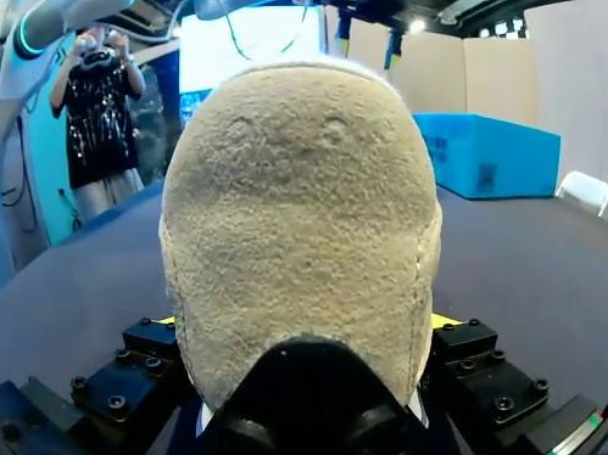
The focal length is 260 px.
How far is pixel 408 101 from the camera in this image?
2.016m

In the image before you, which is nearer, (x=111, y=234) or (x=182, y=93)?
(x=111, y=234)

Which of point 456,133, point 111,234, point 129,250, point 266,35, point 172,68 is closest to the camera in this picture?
point 129,250

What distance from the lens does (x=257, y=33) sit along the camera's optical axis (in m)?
1.415

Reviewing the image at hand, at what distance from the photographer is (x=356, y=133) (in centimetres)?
4.8

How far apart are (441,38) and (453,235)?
264.9cm

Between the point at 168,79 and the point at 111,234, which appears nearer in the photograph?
the point at 111,234

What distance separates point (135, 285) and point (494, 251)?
0.334 meters

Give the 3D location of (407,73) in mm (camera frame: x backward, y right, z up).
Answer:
(-1913, 951, 1413)

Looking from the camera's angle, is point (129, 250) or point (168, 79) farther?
point (168, 79)

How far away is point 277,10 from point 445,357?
2065mm

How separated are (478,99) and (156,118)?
3.095 meters

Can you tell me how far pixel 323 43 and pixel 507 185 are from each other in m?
1.765

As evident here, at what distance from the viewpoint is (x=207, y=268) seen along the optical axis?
0.168ft

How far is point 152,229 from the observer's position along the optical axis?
29.2 centimetres

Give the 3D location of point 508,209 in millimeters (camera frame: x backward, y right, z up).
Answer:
(-306, 319, 23)

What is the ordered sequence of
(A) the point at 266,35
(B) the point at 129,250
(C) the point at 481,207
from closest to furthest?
(B) the point at 129,250 < (C) the point at 481,207 < (A) the point at 266,35

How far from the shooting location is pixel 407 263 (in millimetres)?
52

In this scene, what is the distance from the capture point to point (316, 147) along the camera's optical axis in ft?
0.157

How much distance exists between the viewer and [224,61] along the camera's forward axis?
148.4 cm

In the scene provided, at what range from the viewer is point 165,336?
7.3 cm

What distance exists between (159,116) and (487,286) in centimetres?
253.1

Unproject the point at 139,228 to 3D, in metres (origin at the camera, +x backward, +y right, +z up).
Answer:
(-0.298, -0.224, -0.003)
